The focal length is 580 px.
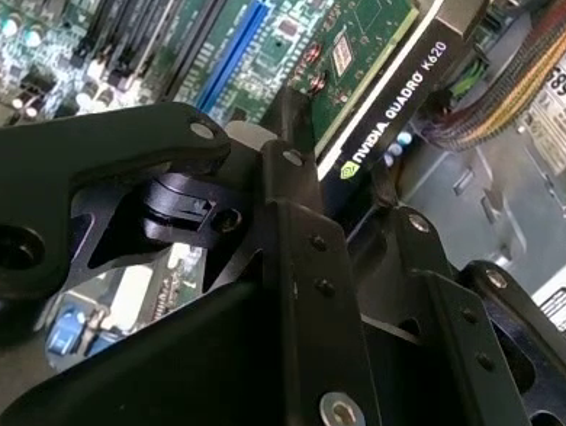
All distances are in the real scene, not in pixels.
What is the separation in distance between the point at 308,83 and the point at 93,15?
188mm

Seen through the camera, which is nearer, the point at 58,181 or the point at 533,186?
the point at 58,181

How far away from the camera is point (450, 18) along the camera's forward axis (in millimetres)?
113

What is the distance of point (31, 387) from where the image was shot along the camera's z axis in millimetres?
65

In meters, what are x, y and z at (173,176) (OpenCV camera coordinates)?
(-0.019, -0.007, 0.103)

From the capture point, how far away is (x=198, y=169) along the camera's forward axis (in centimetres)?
10.6

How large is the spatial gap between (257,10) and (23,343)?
0.252 meters

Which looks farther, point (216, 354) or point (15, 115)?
point (15, 115)

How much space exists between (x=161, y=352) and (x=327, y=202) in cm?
6.8

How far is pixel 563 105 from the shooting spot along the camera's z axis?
239 millimetres

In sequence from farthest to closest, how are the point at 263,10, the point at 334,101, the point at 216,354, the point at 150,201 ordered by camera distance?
the point at 263,10 → the point at 334,101 → the point at 150,201 → the point at 216,354

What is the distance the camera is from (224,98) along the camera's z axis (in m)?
0.323

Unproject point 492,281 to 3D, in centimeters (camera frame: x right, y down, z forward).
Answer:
(4.3, 1.4, 11.8)

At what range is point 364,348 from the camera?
78mm

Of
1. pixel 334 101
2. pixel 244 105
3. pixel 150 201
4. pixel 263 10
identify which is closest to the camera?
pixel 150 201

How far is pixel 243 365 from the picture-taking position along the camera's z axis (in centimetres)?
7.4

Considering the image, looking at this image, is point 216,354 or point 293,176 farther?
point 293,176

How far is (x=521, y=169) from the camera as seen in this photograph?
0.245 metres

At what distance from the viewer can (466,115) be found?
24.1cm

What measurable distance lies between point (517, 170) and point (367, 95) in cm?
15.3

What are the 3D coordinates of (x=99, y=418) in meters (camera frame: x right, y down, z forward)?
(-0.018, 0.020, 0.060)

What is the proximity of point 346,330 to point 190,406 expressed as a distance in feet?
0.076

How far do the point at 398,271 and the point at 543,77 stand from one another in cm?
15.8
